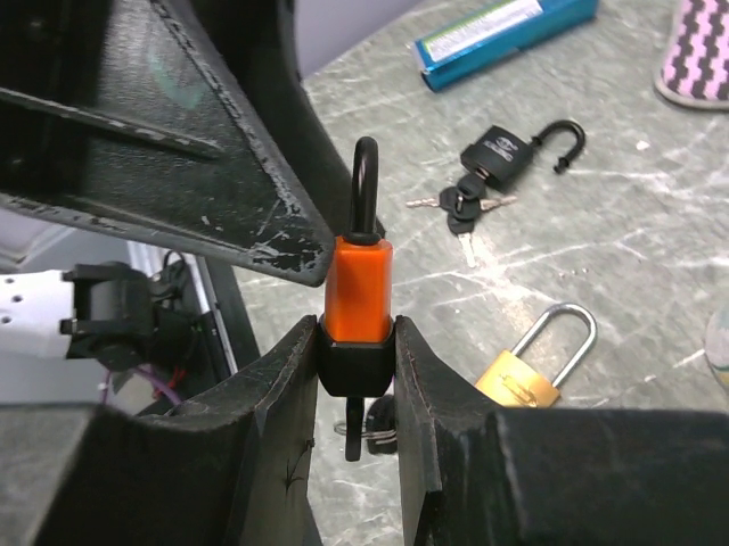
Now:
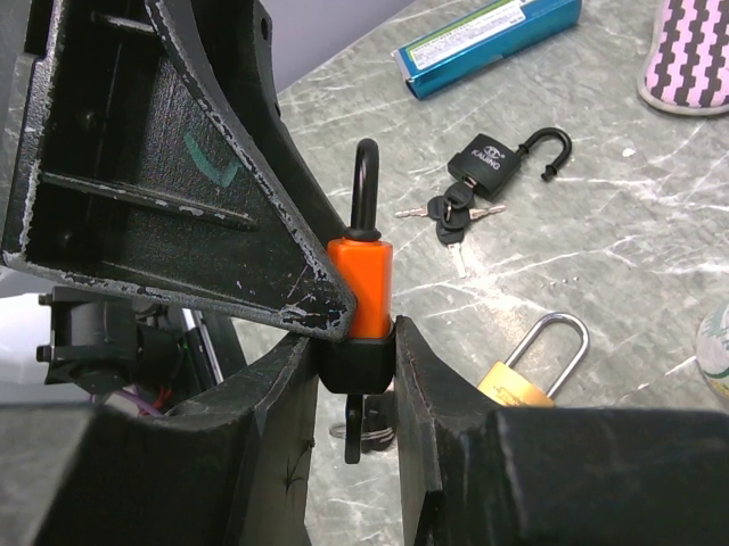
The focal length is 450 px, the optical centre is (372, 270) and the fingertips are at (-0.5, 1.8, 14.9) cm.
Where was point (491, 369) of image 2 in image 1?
[497, 357]
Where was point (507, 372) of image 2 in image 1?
[513, 361]
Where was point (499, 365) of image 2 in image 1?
[505, 354]
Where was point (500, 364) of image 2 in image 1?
[507, 353]
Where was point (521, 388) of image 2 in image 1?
[527, 377]
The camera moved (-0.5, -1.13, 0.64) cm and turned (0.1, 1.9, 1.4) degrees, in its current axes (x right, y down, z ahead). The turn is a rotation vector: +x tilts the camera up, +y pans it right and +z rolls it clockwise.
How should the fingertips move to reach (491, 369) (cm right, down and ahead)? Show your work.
In image 1: (497, 357)
Lens distortion: small
Corrected for the turn = (497, 357) rotated by (-0.1, -1.9, -1.4) degrees = (483, 354)
Disparity in y = 354 - 369 = -15 px
Pixels from centre = 354 - 270 = 84 px
Depth = (focal length · move down - pixels from centre · move ahead) / disparity = (450 · (-1.13) - 84 · 0.64) / (-15) = (-508.5 - 53.76) / (-15) = -562.26 / (-15) = 37.5 cm
Right of the camera = (x - centre x) · depth / focal length = (491 - 372) · 37.5 / 450 = 9.9 cm
Down from the camera = (y - centre y) · depth / focal length = (369 - 270) · 37.5 / 450 = 8.2 cm
From the fingertips = (right, down, depth) - fingertips = (9.9, 8.2, 37.5) - (-0.5, 1.8, 14.9) = (10.4, 6.4, 22.6) cm
Between the fingers? no
